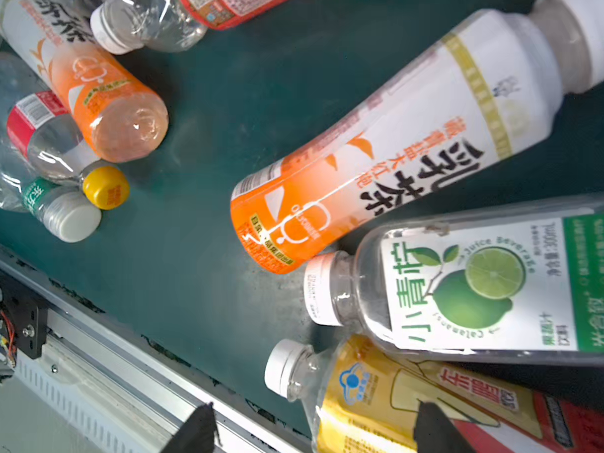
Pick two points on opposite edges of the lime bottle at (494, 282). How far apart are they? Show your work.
Real size ~ 6.5 cm
Opposite edges: (490, 208), (499, 361)
Size in pixels = sqrt((499 - 490)**2 + (361 - 208)**2) = 153 px
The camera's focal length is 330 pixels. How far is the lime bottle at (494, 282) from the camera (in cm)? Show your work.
Depth = focal length * real size / size in pixels = 330 * 6.5 / 153 = 14.0 cm
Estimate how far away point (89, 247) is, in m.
0.334
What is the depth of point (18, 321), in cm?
38.3
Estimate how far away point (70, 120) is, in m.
0.256
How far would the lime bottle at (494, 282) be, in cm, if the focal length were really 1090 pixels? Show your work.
Depth = focal length * real size / size in pixels = 1090 * 6.5 / 153 = 46.3 cm
